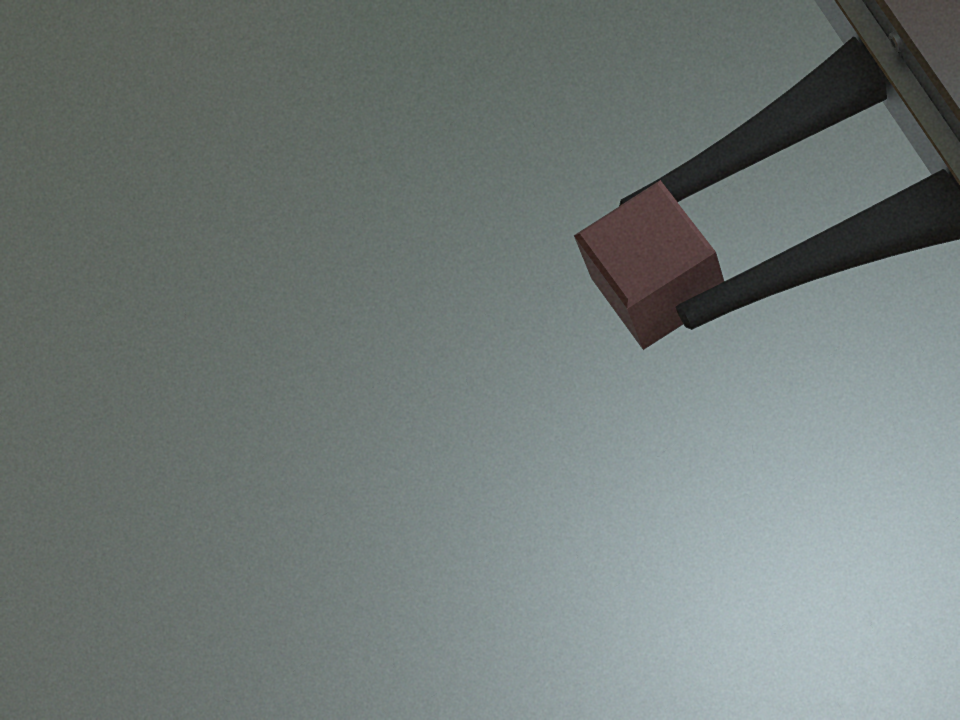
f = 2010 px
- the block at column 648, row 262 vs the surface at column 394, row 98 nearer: block at column 648, row 262
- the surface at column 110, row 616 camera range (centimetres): 149
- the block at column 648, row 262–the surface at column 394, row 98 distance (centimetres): 119
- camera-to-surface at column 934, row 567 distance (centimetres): 152
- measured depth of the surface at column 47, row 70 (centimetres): 164
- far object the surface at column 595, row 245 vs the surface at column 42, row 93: surface at column 42, row 93
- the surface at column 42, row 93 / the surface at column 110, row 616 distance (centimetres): 44
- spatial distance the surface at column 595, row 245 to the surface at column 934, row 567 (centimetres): 111
